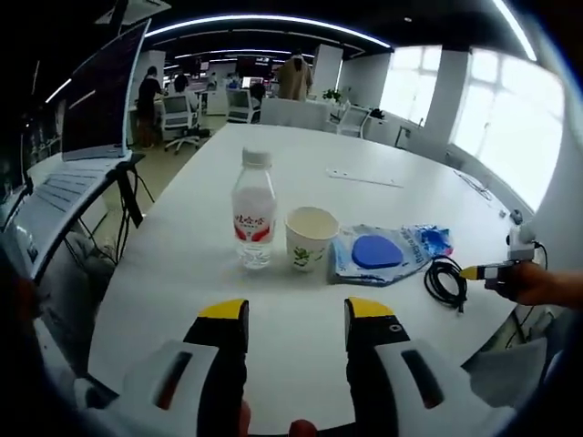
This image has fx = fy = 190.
Depth of the spot at pixel <366, 84> from the viewer?
Options: 418 cm | 157 cm | 257 cm | 97 cm
418 cm

Does the spot at pixel <416, 112> appear deeper in the image than the spot at pixel <158, 170>?
Options: Yes | No
Yes

So how far away from us is the spot at pixel <148, 183> in this picture?
Options: 167 cm | 50 cm | 91 cm
167 cm

How far are the spot at pixel <167, 76> and the spot at pixel <416, 112> from each other?
Options: 538 cm | 892 cm
538 cm

Please report the distance between the lens and the spot at pixel <167, 76>.
Options: 177 cm | 269 cm
269 cm

What depth would a depth sensor at the camera report for the spot at pixel <209, 115>?
Options: 738 cm | 426 cm | 245 cm
426 cm

Give me the depth of the spot at pixel <259, 354>.
Options: 8 cm | 85 cm | 39 cm | 18 cm
18 cm

